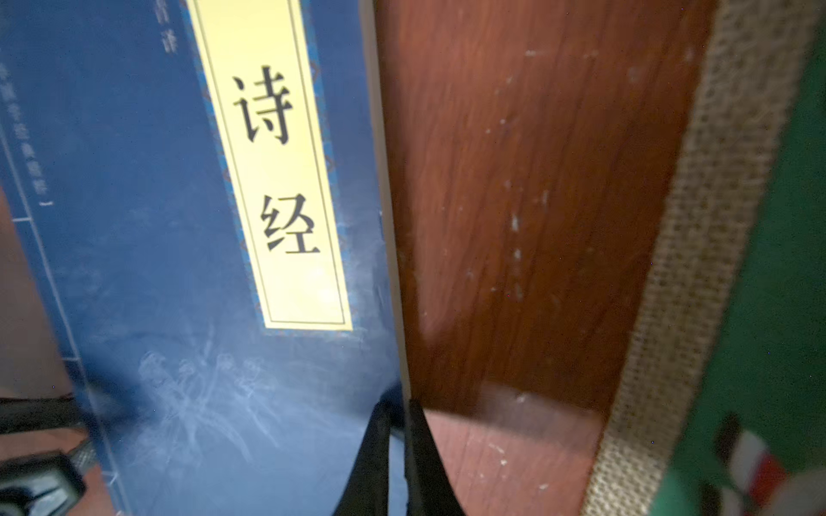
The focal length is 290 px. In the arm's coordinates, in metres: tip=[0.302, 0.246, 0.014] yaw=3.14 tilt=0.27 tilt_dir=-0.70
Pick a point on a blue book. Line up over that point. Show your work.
Blue book: at (193, 169)
Going straight down, the gripper lands at: (405, 420)
Offset right in the image ≈ -0.063 m
Offset up in the image ≈ 0.074 m
Image right, in the arm's axes = (cos(yaw), sin(yaw)) = (cos(3.14), sin(3.14)) = (-1.000, 0.002)
Image up, in the arm's axes = (-sin(yaw), cos(yaw)) = (-0.002, -1.000)
Move = offset right × image right + offset up × image up = -0.063 × (-1.000, 0.002) + 0.074 × (-0.002, -1.000) = (0.063, -0.074) m
Goal = tip + move = (0.302, 0.246) + (0.063, -0.074) = (0.365, 0.172) m
Length of the move = √(0.063² + (-0.074)²) = 0.097 m
Lined up already (within 0.02 m)? 0.097 ≥ 0.02, so no
